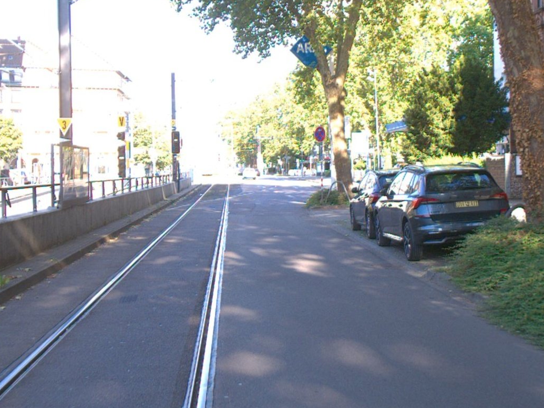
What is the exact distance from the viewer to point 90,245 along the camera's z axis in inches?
632

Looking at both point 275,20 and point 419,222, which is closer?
point 419,222

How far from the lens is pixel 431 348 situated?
7.18 m

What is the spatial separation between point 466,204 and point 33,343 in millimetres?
8428

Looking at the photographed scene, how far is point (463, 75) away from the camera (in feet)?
146

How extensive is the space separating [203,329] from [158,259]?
634 cm

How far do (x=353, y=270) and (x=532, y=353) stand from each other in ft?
18.7

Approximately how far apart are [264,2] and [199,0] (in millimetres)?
3002

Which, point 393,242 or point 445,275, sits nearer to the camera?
point 445,275

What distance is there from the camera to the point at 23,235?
1313cm

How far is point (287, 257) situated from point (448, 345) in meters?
7.27

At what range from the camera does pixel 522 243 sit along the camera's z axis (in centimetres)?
1073

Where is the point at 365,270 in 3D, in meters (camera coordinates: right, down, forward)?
(1.37, 0.93, 12.59)

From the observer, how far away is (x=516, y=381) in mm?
6089

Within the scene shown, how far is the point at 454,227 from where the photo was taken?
1397 cm

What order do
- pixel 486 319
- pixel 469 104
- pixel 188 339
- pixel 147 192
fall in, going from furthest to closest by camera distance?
pixel 469 104
pixel 147 192
pixel 486 319
pixel 188 339

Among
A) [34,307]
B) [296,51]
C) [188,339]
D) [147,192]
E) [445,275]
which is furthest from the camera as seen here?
[296,51]

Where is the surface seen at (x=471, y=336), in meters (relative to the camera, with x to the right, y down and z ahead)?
(1.77, 1.12, 7.61)

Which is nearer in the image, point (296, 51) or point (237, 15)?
point (237, 15)

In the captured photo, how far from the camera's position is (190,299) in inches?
384

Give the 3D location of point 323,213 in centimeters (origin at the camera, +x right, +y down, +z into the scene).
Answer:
(166, 29, 2755)

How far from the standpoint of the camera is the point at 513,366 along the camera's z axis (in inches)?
258

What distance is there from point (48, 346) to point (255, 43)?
29.0 meters
